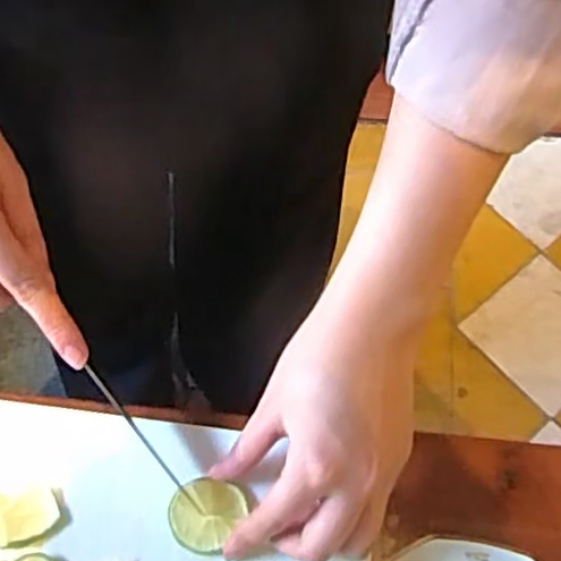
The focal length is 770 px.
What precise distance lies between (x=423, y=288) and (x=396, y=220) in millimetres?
33

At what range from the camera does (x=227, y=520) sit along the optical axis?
1.261ft

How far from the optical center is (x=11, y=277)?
1.200 ft

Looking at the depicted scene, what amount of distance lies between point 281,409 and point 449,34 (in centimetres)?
17.4

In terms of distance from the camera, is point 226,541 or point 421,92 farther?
point 226,541

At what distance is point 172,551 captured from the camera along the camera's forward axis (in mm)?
381

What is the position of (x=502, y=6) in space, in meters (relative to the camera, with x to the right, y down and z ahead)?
(0.082, -0.099, 0.294)

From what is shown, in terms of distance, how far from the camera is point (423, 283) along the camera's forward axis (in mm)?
340

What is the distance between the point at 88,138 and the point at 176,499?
25.1cm

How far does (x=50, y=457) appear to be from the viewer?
40.5cm

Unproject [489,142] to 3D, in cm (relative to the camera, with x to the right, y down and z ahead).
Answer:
(8.3, -5.4, 31.5)

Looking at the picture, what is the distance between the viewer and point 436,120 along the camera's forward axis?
313 mm

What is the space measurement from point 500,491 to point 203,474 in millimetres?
161

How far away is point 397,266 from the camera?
335 millimetres

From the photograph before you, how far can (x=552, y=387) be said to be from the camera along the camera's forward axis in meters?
1.207

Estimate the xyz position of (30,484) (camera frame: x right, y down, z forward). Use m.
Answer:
(-0.130, 0.106, 0.395)

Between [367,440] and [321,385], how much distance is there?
3.2 cm

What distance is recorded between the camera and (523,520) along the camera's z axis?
40.0cm

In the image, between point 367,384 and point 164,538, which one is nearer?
point 367,384

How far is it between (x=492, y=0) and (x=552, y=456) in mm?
246
